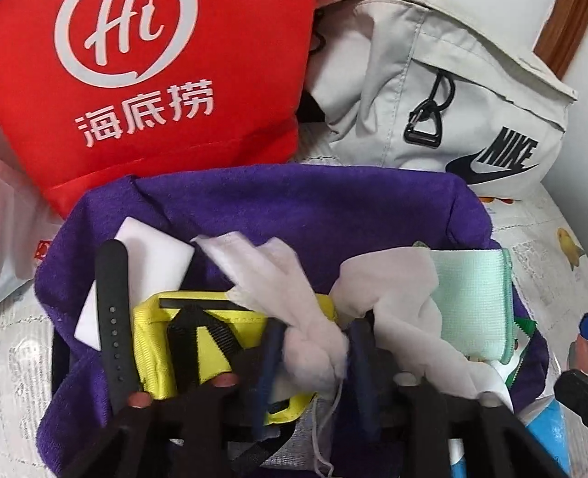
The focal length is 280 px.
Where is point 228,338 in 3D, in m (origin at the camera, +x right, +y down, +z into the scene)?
(-0.032, 0.047, 0.128)

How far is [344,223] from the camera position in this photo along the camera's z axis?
220 mm

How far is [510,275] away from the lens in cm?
13.2

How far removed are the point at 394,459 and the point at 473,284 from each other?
0.116m

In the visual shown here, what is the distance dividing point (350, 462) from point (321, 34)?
30.7 cm

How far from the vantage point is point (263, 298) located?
128mm

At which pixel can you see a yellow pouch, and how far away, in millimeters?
[154,349], 108 millimeters

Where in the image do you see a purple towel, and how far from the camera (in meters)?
(300, 202), 0.219 meters

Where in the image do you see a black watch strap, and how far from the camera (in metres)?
[112, 317], 0.123 metres

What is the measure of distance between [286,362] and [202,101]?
6.29 inches

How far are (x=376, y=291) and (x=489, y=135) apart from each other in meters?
0.180

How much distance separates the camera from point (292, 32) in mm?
142

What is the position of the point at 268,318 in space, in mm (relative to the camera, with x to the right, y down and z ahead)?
(-12, 36, 123)

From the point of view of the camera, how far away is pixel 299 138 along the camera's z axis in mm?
285

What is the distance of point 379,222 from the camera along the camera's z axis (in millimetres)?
223

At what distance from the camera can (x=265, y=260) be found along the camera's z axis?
140 mm

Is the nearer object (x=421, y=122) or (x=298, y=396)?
(x=298, y=396)

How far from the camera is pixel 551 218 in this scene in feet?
0.924

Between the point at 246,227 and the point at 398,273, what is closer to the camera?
the point at 398,273

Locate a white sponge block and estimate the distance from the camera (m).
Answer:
[154, 252], 0.154 m

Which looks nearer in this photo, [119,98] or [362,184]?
[119,98]
